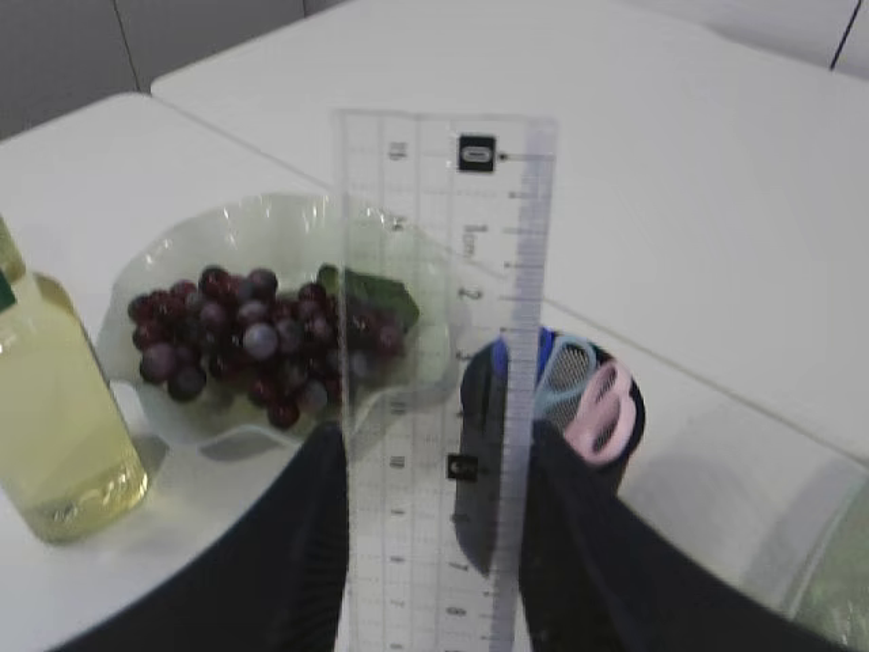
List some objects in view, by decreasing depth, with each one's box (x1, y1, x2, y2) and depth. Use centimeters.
white glass bowl: [96, 194, 456, 448], 50.2 cm
red grape bunch: [128, 265, 405, 429], 37.8 cm
bottle of yellow liquid: [0, 219, 148, 542], 32.6 cm
pink scissors: [565, 360, 637, 467], 30.5 cm

